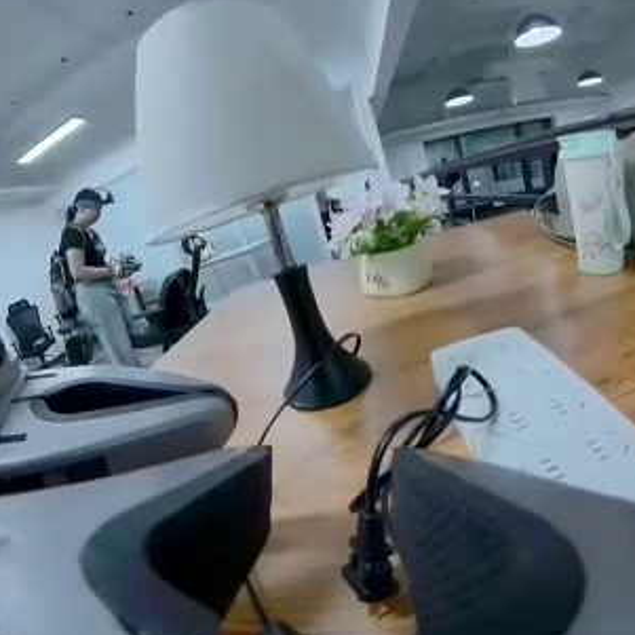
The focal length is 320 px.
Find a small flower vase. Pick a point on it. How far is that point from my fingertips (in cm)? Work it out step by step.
Where the fingertips would meet: pixel (310, 442), depth ~ 10.7 cm
Small flower vase: pixel (395, 260), depth ~ 51.7 cm
Forward = object depth - fingertip depth = 51.7 - 10.7 = 41.0 cm
Right of the fingertips ~ 11.5 cm
Down from the fingertips ~ -10.5 cm
Total distance = sqrt(forward**2 + right**2 + down**2) = sqrt(41.0**2 + 11.5**2 + (-10.5)**2) = 43.9 cm
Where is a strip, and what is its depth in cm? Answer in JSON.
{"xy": [564, 418], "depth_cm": 16.1}
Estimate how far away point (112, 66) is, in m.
2.984
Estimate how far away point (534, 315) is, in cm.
33.8
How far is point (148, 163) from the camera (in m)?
0.202
